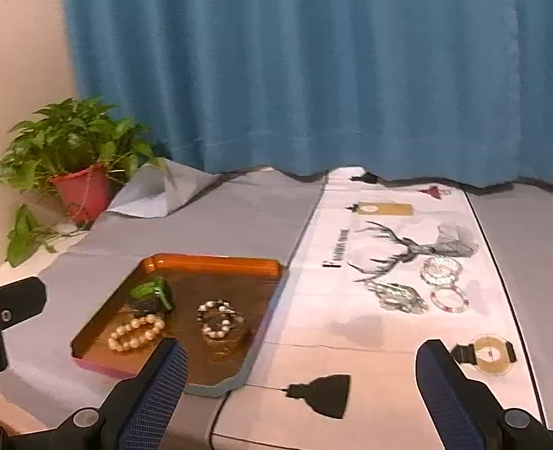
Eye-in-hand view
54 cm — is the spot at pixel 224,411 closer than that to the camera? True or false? True.
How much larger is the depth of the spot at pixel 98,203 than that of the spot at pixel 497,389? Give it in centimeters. Subtracting the depth of the spot at pixel 497,389 from that of the spot at pixel 98,203 gives 50 cm.
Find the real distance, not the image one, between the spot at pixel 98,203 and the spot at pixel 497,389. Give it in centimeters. The real-world distance between the spot at pixel 98,203 and the spot at pixel 497,389 is approximately 85 cm.
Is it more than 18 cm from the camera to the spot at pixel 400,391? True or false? True.
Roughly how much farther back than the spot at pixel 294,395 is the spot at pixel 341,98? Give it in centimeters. The extra depth of the spot at pixel 341,98 over the spot at pixel 294,395 is 46 cm.
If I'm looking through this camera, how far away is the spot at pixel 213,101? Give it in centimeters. The depth of the spot at pixel 213,101 is 83 cm.
